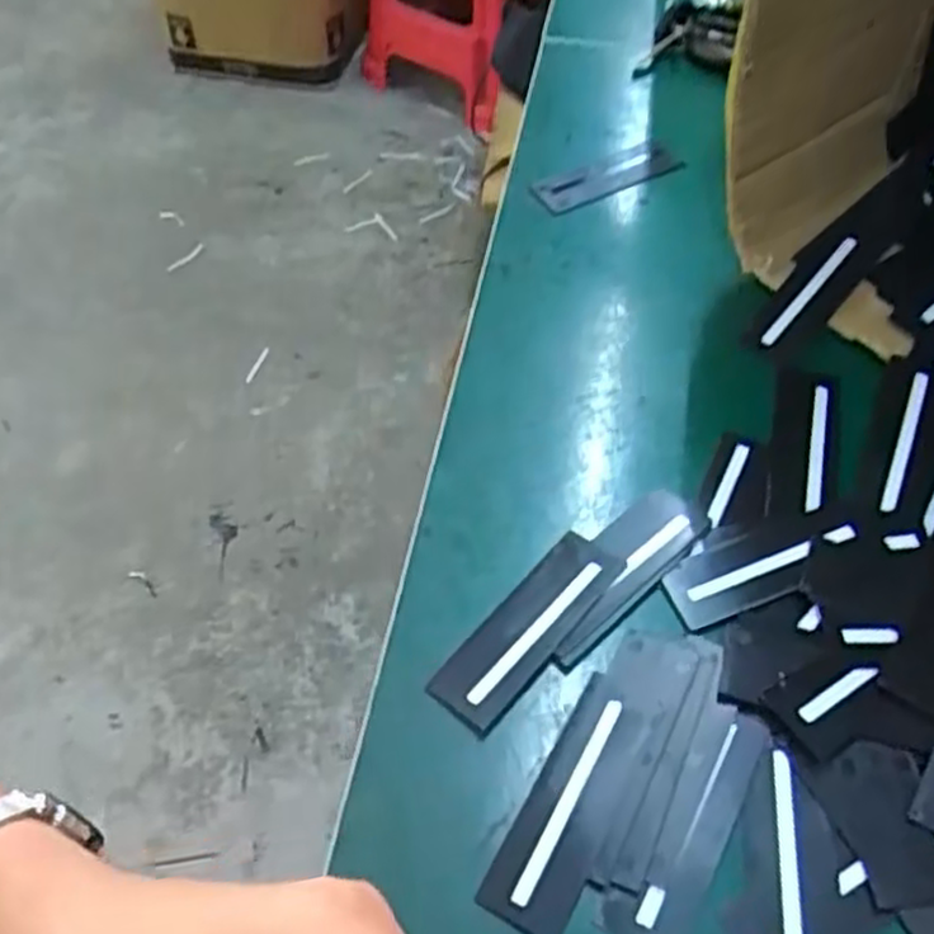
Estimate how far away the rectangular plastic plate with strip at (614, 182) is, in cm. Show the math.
Opposite edges: (539, 202), (671, 153)
Real size ≈ 8.3 cm
Size in pixels = √((671 - 539)² + (202 - 153)²) = 141 px
Focal length ≈ 930 px
Depth = focal length × real size / size in pixels = 930 × 8.3 / 141 = 54.7 cm
